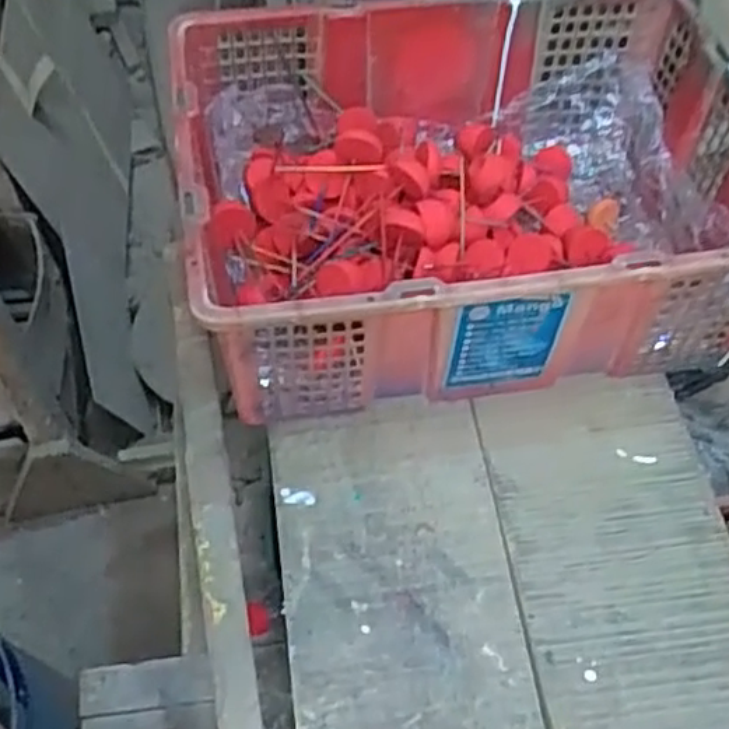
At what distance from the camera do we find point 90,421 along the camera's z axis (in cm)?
139.2

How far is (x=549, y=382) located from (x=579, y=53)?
35.4cm

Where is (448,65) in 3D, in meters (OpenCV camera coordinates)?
(0.083, -0.295, 0.937)

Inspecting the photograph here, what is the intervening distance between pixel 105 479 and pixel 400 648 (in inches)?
31.28

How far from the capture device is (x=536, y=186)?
2.920 feet

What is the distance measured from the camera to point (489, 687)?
0.649m

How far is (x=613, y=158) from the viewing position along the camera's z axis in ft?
3.186

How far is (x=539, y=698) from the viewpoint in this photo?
0.644 metres

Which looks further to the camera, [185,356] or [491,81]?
[491,81]

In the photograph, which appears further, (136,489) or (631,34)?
(136,489)

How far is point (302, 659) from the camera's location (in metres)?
0.663

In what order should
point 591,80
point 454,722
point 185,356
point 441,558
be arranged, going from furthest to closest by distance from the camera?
point 591,80 → point 185,356 → point 441,558 → point 454,722

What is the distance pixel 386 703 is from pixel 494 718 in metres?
0.077

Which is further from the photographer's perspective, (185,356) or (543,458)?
(185,356)

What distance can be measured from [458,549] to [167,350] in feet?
3.251

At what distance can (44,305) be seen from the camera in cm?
133.1

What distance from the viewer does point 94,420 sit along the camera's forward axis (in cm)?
139.2

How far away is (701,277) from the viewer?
69.8cm

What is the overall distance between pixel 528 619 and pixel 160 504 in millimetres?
864

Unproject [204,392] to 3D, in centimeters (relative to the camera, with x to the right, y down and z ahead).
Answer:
(-14.7, 2.7, 84.0)

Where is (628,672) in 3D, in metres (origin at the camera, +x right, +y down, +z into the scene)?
(0.194, 0.226, 0.656)

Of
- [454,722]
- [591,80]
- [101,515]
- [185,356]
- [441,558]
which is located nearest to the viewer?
[454,722]

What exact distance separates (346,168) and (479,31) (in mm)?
240
